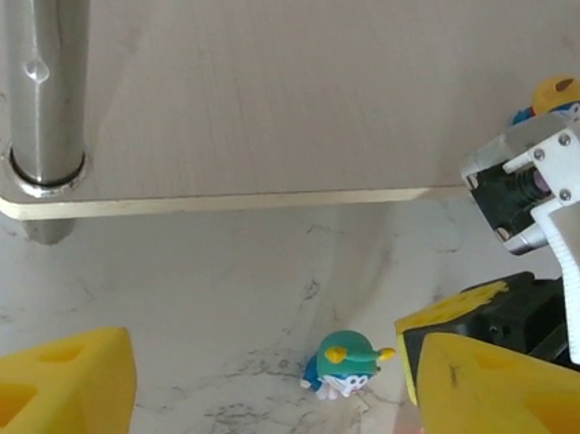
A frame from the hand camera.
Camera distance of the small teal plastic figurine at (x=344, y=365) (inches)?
approx. 9.6 in
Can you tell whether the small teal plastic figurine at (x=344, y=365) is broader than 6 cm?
no
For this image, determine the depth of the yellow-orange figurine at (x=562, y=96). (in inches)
approx. 11.3 in
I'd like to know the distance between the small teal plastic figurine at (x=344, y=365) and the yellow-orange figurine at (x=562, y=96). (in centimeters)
approx. 18.5 cm
